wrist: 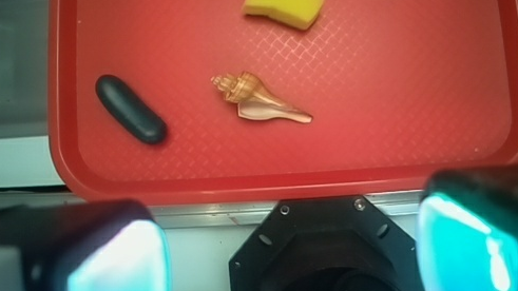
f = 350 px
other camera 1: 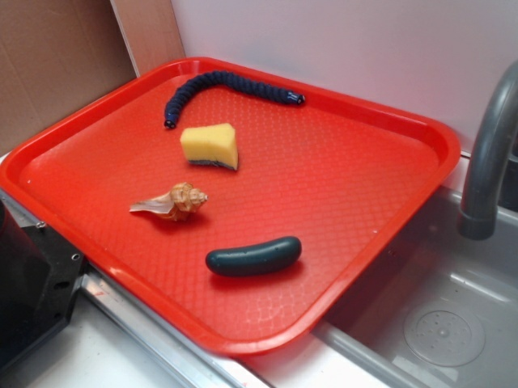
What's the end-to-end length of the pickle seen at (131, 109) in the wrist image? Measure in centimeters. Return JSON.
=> {"value_cm": 7.3}
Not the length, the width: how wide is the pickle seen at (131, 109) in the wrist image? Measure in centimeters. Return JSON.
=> {"value_cm": 2.5}
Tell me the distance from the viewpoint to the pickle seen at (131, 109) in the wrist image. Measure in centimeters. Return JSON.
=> {"value_cm": 27.8}
